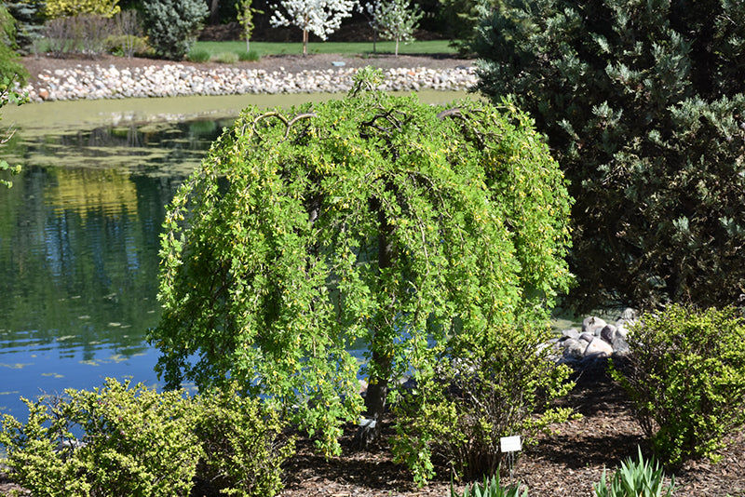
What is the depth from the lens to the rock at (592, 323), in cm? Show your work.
Edge pixels: (582, 324), (606, 324)
Physical size across the view ≈ 27.9 cm
Size in pixels = 606 - 582 = 24 px
Focal length ≈ 860 px
Depth = focal length * physical size / size in pixels = 860 * 27.9 / 24 = 999.8 cm
